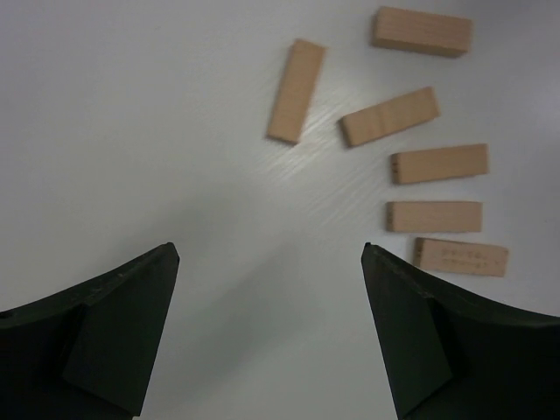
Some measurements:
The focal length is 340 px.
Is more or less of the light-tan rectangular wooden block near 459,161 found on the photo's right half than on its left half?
more

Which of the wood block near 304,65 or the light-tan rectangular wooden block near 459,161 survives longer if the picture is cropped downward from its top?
the light-tan rectangular wooden block

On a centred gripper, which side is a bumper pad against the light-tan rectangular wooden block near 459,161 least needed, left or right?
left

